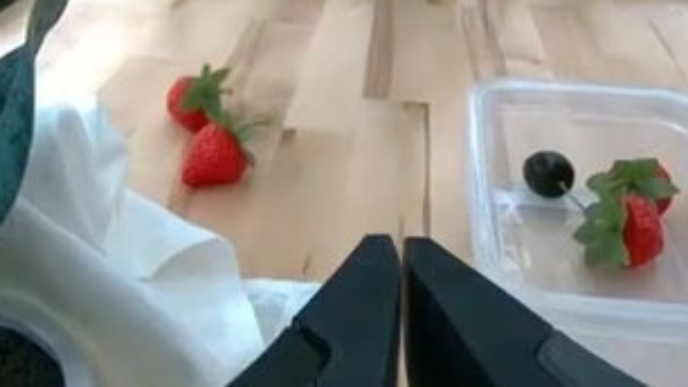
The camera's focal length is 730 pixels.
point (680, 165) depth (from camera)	40 cm
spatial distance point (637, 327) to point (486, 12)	41 cm
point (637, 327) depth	27 cm
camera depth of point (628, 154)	43 cm
